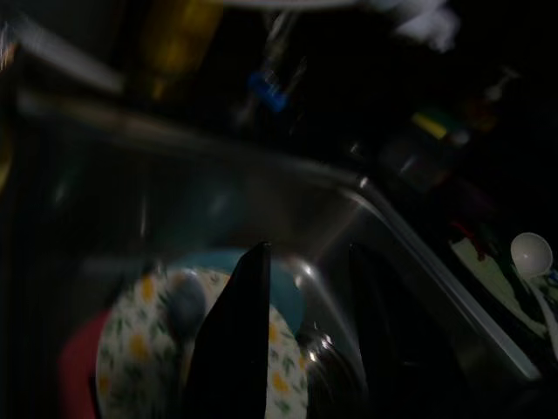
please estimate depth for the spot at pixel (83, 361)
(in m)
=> Along the camera's viewing axis, the spot at pixel (83, 361) is 0.283m out.
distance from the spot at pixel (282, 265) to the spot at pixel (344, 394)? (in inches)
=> Measured point to point, the spot at pixel (282, 265) and the spot at pixel (344, 394) are 8.5in apart.
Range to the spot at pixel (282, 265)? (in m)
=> The depth of the spot at pixel (282, 265) is 0.602m.
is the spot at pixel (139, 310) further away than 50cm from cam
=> No.
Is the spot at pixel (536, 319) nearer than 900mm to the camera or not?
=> Yes.
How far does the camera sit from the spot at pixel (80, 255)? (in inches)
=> The camera sees the spot at pixel (80, 255) at a depth of 16.1in.
